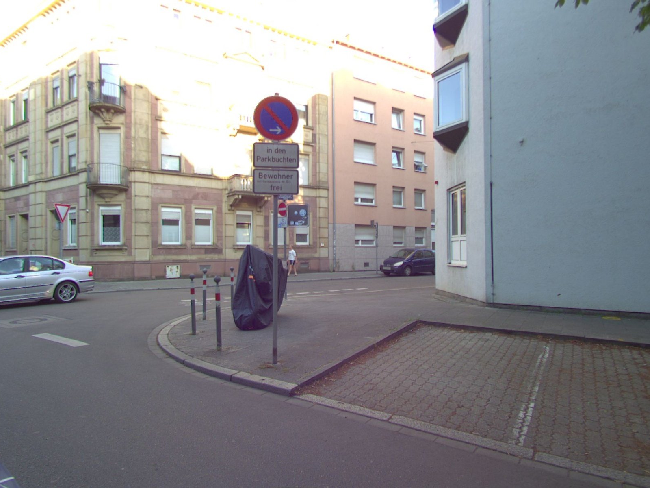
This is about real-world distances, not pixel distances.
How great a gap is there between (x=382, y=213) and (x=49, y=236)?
2003 cm

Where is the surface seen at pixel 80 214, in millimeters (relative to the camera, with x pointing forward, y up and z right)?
(18386, 1367, -11597)

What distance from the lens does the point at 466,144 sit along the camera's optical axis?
34.5 ft

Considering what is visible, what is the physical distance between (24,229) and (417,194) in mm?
26270

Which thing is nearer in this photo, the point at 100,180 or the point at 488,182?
the point at 488,182

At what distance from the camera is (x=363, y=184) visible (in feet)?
90.1

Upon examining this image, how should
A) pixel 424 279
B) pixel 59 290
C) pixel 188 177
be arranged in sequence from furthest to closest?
1. pixel 424 279
2. pixel 188 177
3. pixel 59 290

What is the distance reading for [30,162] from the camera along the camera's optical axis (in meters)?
21.3

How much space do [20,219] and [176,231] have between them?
10507 mm

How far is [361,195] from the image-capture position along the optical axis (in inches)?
1076

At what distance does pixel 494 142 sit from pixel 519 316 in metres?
3.79

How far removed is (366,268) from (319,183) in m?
22.2

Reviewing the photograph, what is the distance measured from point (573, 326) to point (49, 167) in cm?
2350

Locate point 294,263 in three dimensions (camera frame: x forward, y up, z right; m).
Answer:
(22.33, -1.03, -1.68)

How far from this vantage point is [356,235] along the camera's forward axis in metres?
26.9

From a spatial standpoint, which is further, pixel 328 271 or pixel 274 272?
pixel 328 271

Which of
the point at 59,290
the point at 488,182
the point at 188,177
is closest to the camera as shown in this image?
the point at 488,182

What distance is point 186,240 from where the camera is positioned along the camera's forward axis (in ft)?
65.7

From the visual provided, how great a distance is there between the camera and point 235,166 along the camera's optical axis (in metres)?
21.5

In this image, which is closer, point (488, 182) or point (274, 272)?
point (274, 272)

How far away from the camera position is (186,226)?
20012 mm

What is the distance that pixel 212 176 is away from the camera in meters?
20.9

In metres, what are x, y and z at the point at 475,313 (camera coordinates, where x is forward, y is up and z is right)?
(8.55, -1.38, 3.06)
